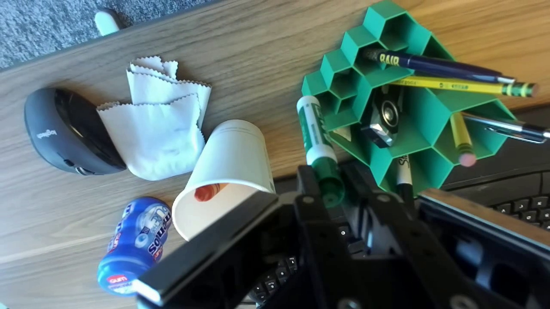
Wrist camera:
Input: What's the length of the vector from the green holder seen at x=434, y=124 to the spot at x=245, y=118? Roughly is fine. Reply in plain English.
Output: The green holder seen at x=434, y=124 and the spot at x=245, y=118 sit about 0.17 meters from each other.
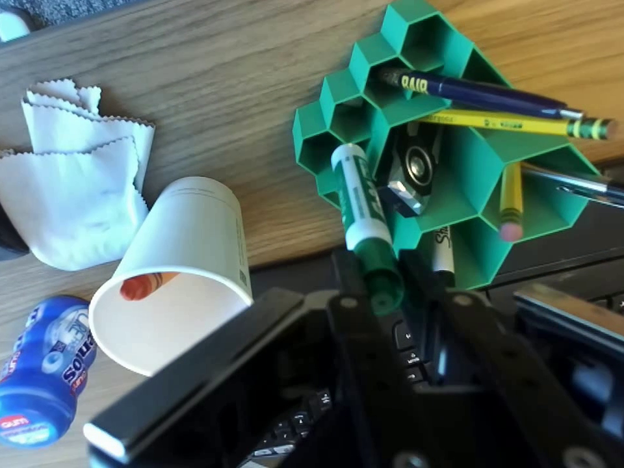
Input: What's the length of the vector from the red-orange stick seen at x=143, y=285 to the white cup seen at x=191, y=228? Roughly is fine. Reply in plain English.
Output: The red-orange stick seen at x=143, y=285 and the white cup seen at x=191, y=228 sit about 0.04 meters from each other.
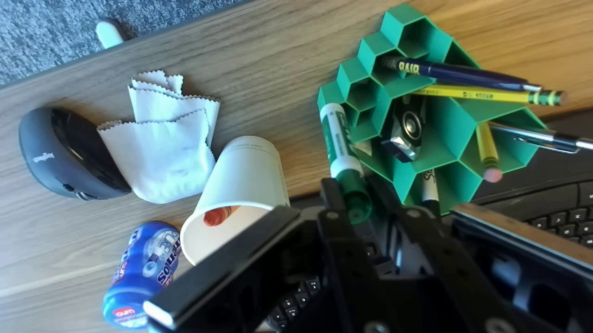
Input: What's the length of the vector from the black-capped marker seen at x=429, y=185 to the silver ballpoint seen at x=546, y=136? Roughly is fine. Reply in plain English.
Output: The black-capped marker seen at x=429, y=185 and the silver ballpoint seen at x=546, y=136 sit about 0.08 meters from each other.
